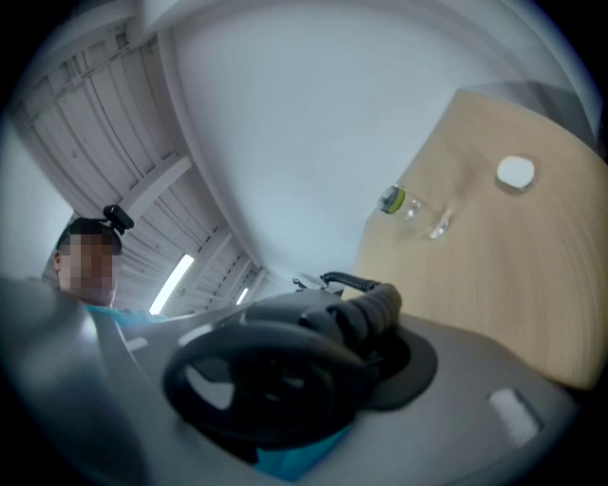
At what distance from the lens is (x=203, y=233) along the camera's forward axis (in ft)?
7.27

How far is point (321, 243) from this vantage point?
168.9cm

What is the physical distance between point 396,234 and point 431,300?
319mm

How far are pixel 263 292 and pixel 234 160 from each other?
180.64 inches

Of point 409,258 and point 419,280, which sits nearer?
point 419,280

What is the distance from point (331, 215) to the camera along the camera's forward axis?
1217 mm

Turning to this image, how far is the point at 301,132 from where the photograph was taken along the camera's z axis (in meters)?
0.71

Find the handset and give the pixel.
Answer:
[271,379]

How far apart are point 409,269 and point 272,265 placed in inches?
149.22

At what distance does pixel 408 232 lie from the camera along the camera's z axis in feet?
1.38

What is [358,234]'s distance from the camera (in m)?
1.26

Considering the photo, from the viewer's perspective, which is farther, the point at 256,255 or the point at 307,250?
the point at 256,255

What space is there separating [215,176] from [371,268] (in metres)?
1.84

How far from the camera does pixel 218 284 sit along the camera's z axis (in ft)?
10.96

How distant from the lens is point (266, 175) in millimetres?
1130

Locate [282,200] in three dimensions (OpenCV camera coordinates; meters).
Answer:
(-0.235, -0.370, 1.334)

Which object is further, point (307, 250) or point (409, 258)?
point (307, 250)

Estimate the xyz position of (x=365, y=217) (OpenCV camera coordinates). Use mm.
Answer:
(446, -167, 1053)
